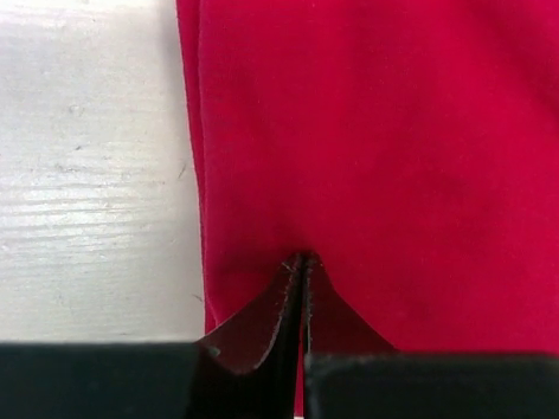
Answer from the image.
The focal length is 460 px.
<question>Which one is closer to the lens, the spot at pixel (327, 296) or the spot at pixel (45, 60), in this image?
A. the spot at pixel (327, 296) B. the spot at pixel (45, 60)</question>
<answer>A</answer>
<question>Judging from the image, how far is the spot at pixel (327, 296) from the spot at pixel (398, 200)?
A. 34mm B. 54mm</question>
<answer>B</answer>
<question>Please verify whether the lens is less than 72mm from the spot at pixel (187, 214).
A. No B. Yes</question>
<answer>A</answer>
